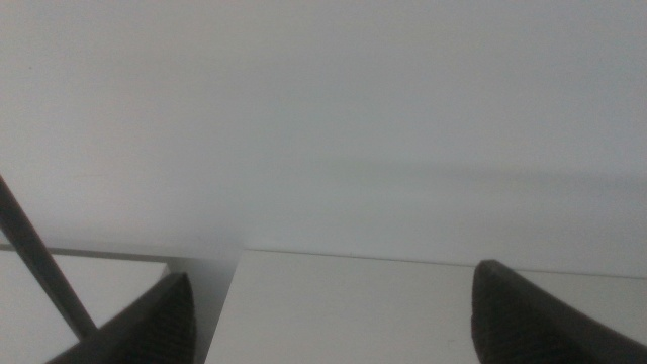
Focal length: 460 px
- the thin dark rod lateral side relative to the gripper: left
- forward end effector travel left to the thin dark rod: 20.9 cm
